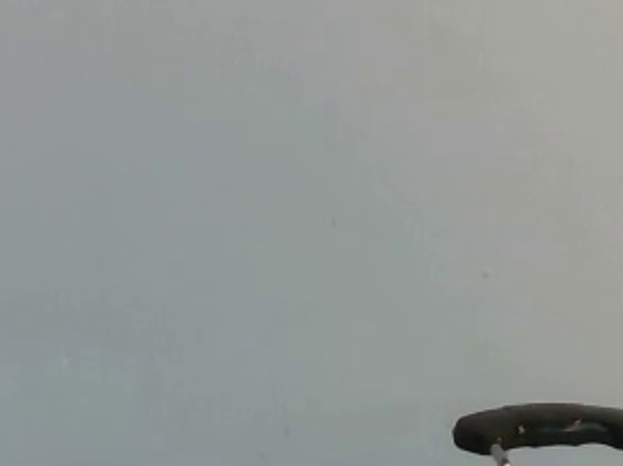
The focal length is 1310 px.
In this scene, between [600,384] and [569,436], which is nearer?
[569,436]

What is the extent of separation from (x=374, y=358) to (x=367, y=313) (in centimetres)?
2.4

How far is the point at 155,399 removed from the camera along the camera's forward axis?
601 millimetres

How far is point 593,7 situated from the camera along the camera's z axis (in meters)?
0.623

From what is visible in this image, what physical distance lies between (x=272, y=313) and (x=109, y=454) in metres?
0.101

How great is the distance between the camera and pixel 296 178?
59.6 cm

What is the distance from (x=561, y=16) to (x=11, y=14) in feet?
0.814

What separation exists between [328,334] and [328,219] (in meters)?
0.057

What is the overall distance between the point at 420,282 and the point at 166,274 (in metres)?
0.125

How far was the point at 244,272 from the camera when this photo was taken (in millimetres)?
599

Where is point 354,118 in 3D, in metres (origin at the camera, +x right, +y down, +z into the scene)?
(0.019, -0.051, 0.598)

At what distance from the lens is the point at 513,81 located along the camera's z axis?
61.9 cm

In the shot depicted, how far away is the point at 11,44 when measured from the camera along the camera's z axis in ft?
1.775

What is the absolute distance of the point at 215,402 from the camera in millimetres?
612

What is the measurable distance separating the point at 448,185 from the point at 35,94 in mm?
196

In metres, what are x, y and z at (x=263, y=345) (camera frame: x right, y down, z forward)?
(-0.022, 0.053, 0.612)

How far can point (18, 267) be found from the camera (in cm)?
56.4

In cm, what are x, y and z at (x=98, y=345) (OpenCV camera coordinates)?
(-9.6, 5.1, 58.5)

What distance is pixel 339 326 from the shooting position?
24.51 inches

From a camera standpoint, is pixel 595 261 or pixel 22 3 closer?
pixel 22 3
